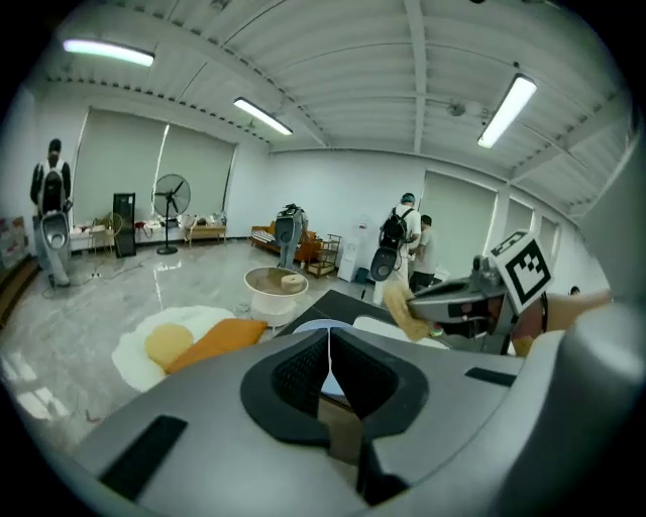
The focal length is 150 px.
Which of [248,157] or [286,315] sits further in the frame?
[248,157]

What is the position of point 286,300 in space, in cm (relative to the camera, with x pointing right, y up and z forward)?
(-32.3, -38.3, 124.7)

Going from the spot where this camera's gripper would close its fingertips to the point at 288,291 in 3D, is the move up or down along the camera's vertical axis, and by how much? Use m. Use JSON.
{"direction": "down", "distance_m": 0.253}

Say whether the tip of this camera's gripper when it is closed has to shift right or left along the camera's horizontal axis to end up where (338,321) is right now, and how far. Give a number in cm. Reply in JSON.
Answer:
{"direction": "right", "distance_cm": 4.2}

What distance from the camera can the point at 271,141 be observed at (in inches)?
142.16

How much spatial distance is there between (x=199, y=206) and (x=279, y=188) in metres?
2.082

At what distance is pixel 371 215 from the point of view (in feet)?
10.051

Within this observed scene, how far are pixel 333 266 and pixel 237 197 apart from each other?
9.948ft

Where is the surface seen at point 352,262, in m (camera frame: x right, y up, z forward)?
(0.574, -0.132, 3.018)

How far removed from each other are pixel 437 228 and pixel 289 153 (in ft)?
13.420

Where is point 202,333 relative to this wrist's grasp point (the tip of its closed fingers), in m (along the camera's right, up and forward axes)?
(-0.831, -0.477, 0.691)

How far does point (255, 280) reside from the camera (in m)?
1.396

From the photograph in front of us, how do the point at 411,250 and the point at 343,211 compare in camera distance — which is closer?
the point at 411,250

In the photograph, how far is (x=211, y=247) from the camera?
2.812 metres

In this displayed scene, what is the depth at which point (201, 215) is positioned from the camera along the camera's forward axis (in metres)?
2.904

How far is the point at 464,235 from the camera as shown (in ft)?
7.732

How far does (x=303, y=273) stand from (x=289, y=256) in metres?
0.518

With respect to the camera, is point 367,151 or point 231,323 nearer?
point 231,323

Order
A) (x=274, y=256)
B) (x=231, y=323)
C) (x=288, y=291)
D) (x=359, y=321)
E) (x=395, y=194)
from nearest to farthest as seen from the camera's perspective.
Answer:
(x=359, y=321), (x=231, y=323), (x=288, y=291), (x=395, y=194), (x=274, y=256)

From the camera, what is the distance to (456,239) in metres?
2.433

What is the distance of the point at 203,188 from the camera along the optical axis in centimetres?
273.1

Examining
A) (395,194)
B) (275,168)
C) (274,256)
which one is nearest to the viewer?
(395,194)

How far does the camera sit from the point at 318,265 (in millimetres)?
3134

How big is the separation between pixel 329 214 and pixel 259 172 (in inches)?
95.99

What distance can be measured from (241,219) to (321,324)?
13.863ft

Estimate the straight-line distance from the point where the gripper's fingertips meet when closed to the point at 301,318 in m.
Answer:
0.446

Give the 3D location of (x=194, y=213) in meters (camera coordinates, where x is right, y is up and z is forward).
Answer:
(-2.897, 0.937, 2.733)
